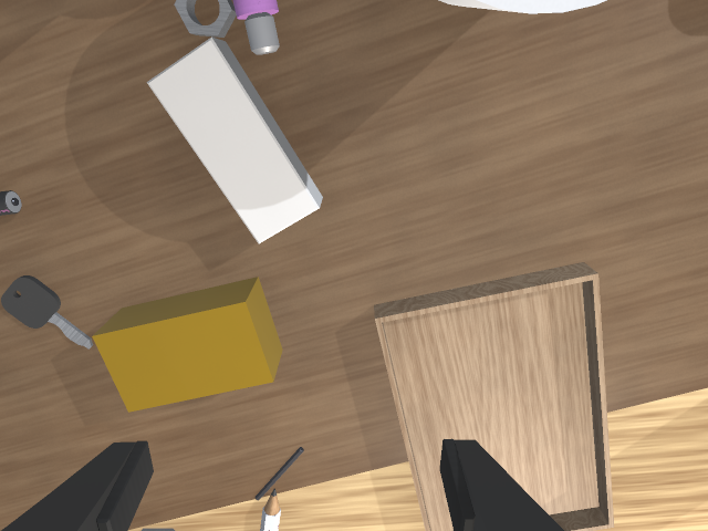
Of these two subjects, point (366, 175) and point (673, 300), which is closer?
point (366, 175)

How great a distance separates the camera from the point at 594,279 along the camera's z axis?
223 millimetres

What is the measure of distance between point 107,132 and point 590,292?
0.753 ft

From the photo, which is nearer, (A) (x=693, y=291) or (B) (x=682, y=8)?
(B) (x=682, y=8)

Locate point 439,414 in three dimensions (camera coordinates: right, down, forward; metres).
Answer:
(0.046, 0.079, 0.264)

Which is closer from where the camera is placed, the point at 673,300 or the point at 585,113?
the point at 585,113

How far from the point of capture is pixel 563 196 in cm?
22.6

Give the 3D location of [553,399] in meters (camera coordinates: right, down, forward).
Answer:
(0.105, 0.071, 0.260)

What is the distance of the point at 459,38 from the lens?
20.3cm

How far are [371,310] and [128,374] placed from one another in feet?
0.382

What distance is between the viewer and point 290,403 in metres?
0.266

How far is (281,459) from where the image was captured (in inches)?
10.99

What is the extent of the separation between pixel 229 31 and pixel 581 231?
0.179 meters

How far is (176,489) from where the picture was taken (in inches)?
11.31

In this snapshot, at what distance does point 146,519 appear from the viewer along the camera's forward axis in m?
0.295

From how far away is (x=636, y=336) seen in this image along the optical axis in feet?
0.822

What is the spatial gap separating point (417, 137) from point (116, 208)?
142 mm
